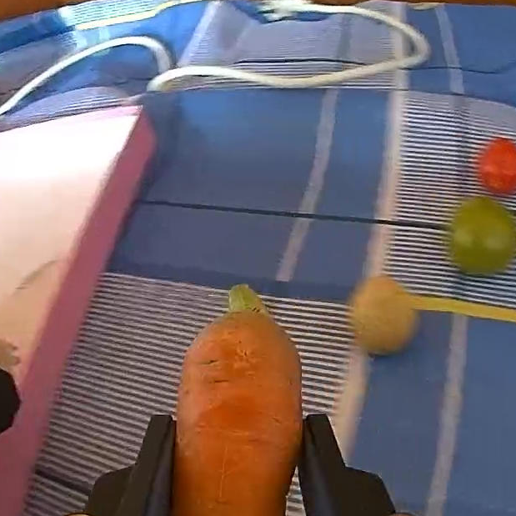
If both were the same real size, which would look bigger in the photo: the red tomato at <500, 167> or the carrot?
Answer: the carrot
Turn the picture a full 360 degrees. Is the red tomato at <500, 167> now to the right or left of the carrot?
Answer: right
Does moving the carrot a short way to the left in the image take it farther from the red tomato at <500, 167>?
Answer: yes
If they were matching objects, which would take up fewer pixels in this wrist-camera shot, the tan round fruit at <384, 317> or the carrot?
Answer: the tan round fruit
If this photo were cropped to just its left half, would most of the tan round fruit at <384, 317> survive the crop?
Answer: no
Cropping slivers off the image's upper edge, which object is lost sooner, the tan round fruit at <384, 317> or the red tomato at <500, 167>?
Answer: the red tomato
